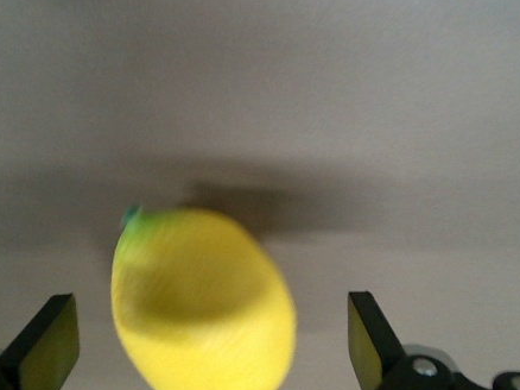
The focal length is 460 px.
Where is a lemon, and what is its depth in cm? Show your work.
Location: (205, 314)
Opposite edges: (113, 312), (295, 312)
Size in the image = 295 - 113 = 182 px
Real size ≈ 6.2 cm
Distance from the camera = focal length × real size / size in the image = 460 × 6.2 / 182 = 15.7 cm
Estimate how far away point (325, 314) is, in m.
0.201
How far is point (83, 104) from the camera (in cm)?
16.2
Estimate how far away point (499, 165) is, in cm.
17.0
